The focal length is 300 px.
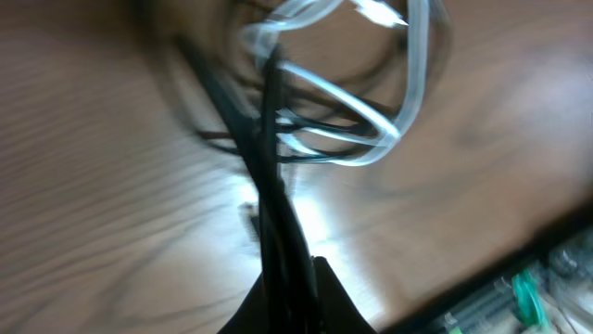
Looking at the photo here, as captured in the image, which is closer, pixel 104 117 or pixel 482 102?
pixel 104 117

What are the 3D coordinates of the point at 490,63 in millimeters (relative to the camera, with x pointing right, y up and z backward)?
(150, 81, -233)

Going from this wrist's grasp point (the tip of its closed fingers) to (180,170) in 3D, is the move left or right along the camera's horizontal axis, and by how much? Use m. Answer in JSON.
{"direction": "left", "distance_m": 0.073}

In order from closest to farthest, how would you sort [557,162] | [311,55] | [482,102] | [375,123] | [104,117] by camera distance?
[104,117] → [311,55] → [375,123] → [482,102] → [557,162]

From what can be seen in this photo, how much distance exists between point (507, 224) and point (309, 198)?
0.226m

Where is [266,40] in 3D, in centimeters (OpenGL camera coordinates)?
(-1.9, 7.5, -17.7)

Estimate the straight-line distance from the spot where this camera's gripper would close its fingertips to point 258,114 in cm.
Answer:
11.9

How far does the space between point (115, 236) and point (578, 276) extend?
1.499ft

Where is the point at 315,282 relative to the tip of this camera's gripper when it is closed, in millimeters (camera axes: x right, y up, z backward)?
(5, 3, 16)

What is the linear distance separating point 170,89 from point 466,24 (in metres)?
0.208

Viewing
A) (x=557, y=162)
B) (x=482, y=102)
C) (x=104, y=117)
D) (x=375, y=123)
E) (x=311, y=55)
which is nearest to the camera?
(x=104, y=117)

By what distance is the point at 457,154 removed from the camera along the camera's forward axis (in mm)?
254

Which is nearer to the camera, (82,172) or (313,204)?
(82,172)

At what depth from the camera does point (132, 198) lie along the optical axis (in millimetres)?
184

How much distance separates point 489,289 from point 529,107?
186 mm

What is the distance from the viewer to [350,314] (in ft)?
0.199

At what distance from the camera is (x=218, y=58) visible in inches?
6.80

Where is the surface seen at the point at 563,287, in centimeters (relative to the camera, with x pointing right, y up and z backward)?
(29.3, -13.3, -33.0)

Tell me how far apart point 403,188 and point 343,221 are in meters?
0.057

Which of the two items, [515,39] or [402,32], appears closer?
[402,32]

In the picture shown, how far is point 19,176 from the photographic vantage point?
0.162m

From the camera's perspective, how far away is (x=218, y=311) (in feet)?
0.761

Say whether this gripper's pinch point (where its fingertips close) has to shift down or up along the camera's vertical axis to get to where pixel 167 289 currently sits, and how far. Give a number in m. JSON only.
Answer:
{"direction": "down", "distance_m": 0.053}

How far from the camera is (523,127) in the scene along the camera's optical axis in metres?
0.267

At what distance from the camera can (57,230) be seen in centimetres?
17.7

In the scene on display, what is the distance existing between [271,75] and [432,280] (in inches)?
10.01

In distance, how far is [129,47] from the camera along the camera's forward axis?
15.8 cm
